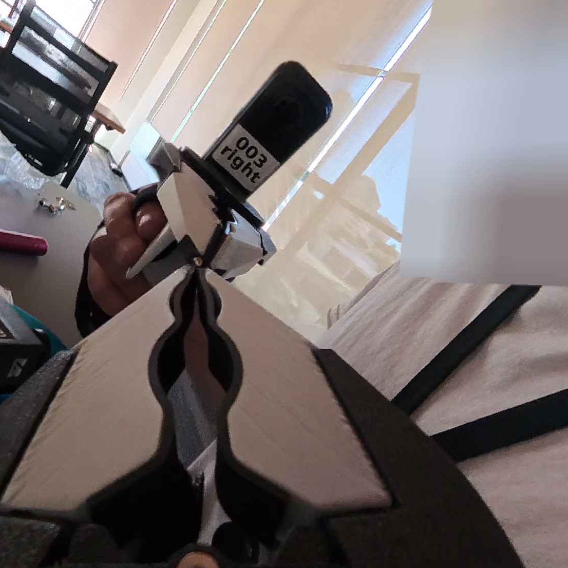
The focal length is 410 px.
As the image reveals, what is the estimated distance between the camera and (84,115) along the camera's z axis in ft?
6.605

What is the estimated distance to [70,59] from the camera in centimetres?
186.7

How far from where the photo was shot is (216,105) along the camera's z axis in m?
4.106

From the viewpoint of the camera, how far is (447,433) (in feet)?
0.738

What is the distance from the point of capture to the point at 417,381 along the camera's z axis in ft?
0.848

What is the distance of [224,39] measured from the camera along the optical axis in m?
4.608

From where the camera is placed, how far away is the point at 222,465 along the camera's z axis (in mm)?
71

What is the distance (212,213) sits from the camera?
0.181 metres

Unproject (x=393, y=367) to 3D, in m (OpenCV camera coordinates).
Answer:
(0.067, 0.056, 0.285)

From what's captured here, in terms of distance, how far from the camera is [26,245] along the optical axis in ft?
1.240

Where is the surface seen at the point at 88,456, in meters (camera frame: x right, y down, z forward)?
(-0.033, 0.029, 0.064)
